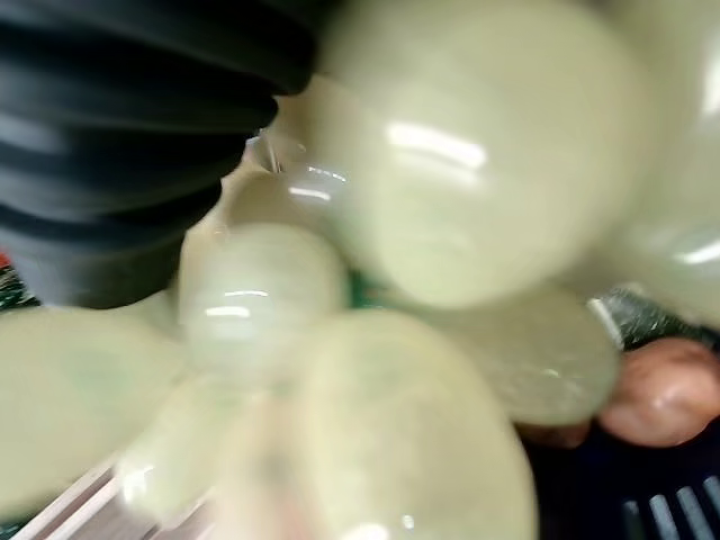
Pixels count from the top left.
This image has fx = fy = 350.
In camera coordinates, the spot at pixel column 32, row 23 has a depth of 6.1 centimeters.
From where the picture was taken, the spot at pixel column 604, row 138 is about 8.8 centimeters away.
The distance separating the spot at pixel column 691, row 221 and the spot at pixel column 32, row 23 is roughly 16.6 centimeters.
